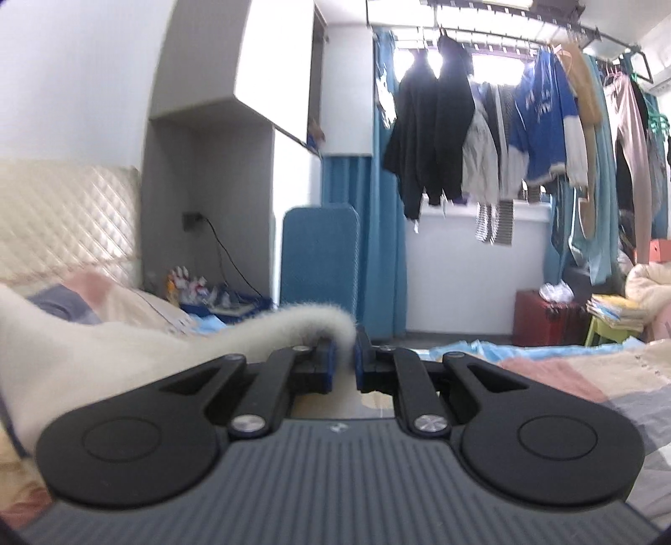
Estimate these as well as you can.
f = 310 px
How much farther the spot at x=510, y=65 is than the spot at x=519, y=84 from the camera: 0.40 m.
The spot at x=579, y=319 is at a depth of 1.34 m.
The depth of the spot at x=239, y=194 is 1.38 m.
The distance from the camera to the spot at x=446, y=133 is 1.07 m.
